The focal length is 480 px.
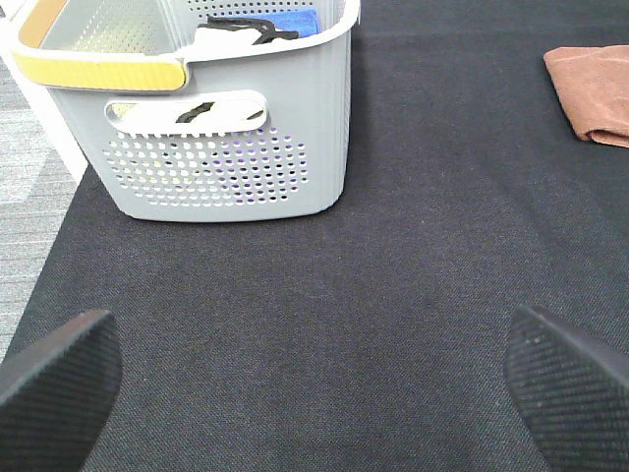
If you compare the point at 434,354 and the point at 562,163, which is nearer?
the point at 434,354

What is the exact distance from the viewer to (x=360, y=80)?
1.973ft

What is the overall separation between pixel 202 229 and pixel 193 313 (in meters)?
0.090

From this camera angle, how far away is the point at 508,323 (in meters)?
0.382

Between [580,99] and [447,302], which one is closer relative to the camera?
[447,302]

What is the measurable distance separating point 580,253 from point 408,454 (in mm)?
228

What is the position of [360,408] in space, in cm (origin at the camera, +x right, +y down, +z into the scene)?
(3.4, 13.7, 34.5)

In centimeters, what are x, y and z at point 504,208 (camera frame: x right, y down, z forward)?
(17.9, -0.5, 45.5)

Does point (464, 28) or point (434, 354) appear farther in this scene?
point (464, 28)

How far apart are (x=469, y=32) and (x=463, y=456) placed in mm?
534

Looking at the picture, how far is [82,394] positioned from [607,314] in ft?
1.301

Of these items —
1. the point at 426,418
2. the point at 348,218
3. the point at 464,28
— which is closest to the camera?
the point at 426,418

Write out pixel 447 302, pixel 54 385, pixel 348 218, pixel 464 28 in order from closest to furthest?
1. pixel 54 385
2. pixel 447 302
3. pixel 348 218
4. pixel 464 28

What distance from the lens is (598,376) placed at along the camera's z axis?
86mm

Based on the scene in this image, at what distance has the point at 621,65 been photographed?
0.549 meters

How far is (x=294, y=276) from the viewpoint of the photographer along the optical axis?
1.380ft

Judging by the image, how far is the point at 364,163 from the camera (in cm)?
50.5

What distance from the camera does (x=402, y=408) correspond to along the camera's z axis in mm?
344

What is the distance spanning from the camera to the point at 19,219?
141.4cm

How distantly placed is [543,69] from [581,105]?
98 mm

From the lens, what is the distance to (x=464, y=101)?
22.10 inches

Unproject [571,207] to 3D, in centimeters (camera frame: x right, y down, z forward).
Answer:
(23.8, -0.6, 45.0)

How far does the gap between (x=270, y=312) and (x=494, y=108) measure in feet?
1.138
